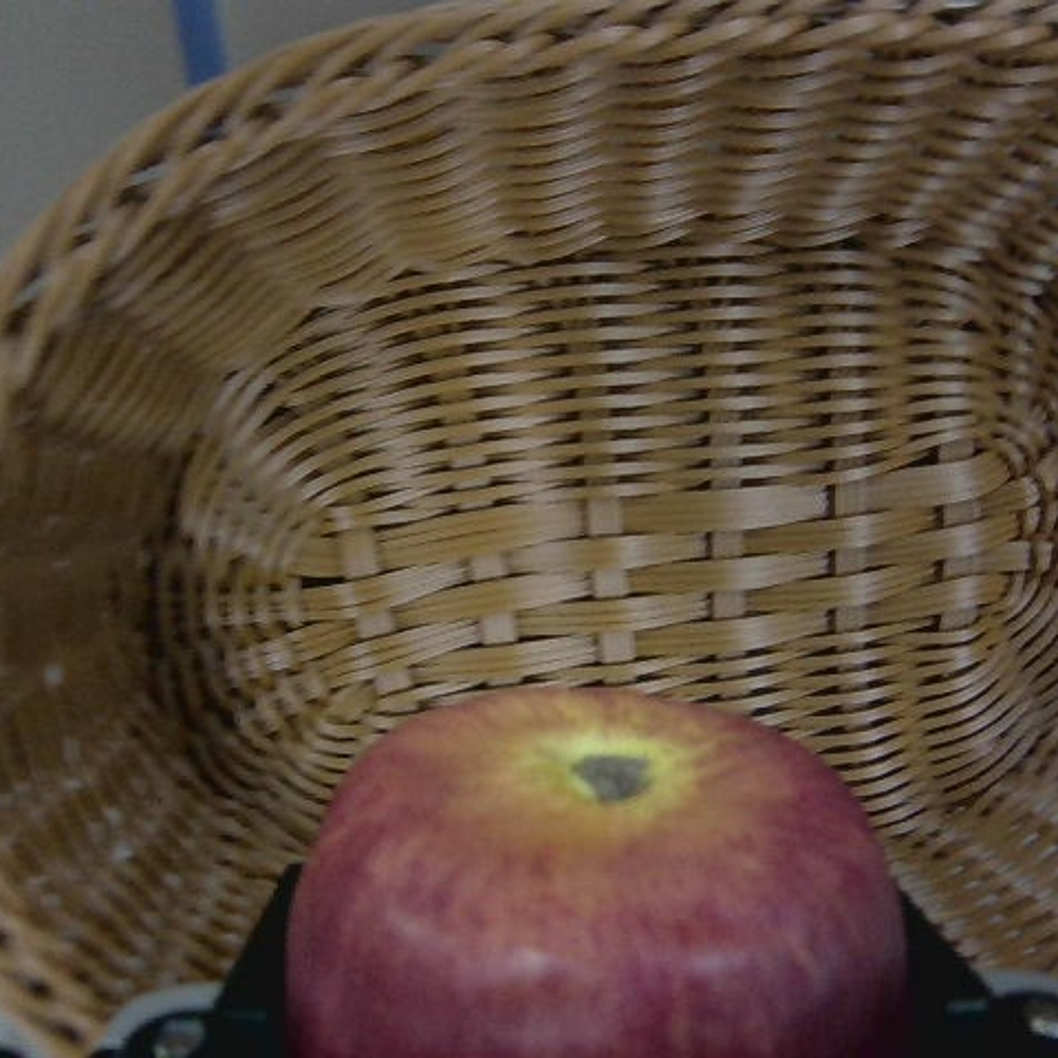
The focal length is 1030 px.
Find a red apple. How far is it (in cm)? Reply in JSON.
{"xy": [552, 871], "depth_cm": 10.1}
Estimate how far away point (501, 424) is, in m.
0.255
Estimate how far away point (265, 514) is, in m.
0.251
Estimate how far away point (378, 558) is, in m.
0.256
